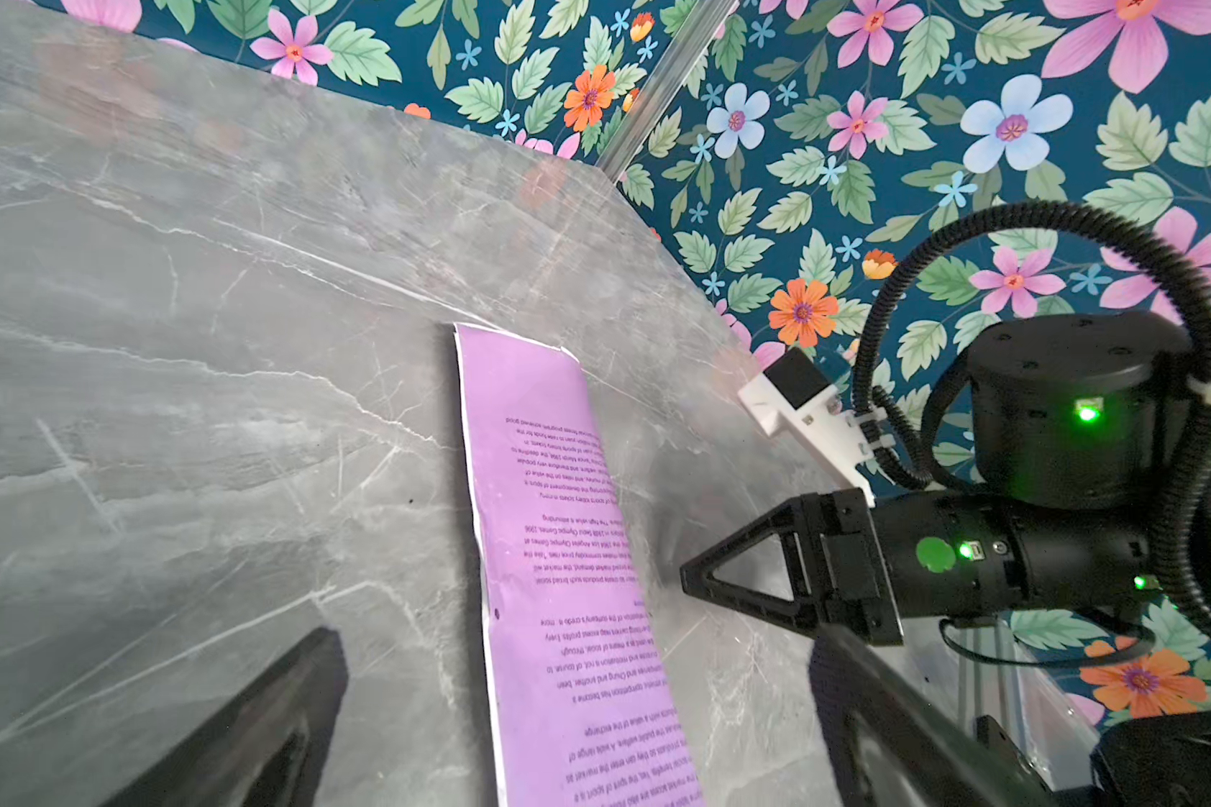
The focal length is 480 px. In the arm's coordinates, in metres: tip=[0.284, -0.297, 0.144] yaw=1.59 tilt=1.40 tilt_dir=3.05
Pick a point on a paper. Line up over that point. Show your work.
Paper: at (583, 715)
Going straight down, the gripper lands: below the picture
Gap right in the picture ~ 0.085 m
Gap up in the picture ~ 0.041 m
Picture right, in the arm's axes = (cos(yaw), sin(yaw)) = (cos(1.59), sin(1.59)) = (-0.019, 1.000)
Picture up, in the arm's axes = (-sin(yaw), cos(yaw)) = (-1.000, -0.019)
Move = gap right * picture right + gap up * picture up = 0.085 * (-0.019, 1.000) + 0.041 * (-1.000, -0.019) = (-0.043, 0.084) m
Goal = tip + move = (0.284, -0.297) + (-0.043, 0.084) = (0.241, -0.213) m
Length of the move = sqrt((-0.043)**2 + 0.084**2) = 0.094 m
Lined up to begin with (within 0.02 m)? 0.094 >= 0.02, so no
